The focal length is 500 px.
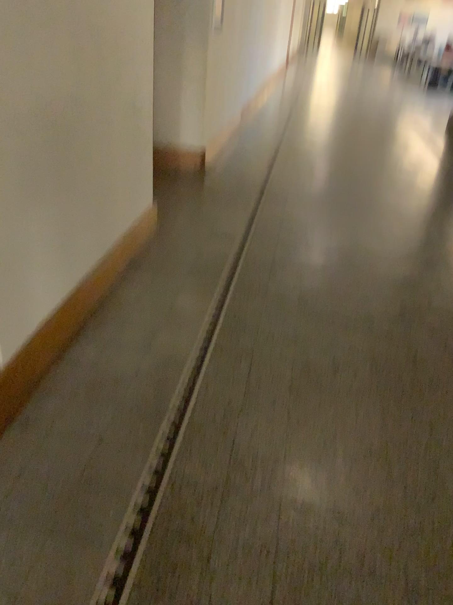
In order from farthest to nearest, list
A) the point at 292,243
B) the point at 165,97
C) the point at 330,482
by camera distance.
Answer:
1. the point at 165,97
2. the point at 292,243
3. the point at 330,482

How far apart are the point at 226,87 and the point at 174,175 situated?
1.05m

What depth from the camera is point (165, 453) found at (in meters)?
1.87

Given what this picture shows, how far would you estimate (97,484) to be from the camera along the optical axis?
1.73 m

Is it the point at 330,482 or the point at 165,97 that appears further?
the point at 165,97

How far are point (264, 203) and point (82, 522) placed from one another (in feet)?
9.96

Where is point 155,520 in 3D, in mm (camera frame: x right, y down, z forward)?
(-227, 727, 1626)

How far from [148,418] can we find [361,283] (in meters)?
1.74

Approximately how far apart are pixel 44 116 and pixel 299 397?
1543 mm

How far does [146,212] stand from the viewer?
3.32m

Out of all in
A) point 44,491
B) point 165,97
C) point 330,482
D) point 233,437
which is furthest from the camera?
point 165,97

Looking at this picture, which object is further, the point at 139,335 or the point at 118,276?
the point at 118,276

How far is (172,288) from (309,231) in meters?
1.34

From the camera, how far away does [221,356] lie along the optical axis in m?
2.40

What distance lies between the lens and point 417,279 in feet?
10.7

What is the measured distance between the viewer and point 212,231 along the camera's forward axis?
3.67 meters

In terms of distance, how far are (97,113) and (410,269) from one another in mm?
2223

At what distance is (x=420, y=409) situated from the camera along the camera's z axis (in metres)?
2.19

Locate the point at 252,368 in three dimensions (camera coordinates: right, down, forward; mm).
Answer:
(126, 340, 2342)

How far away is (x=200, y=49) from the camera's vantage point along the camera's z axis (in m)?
4.55

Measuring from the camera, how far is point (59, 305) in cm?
224

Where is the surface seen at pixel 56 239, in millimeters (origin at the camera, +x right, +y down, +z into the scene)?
(-726, -245, 2148)

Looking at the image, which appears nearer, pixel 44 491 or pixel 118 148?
pixel 44 491
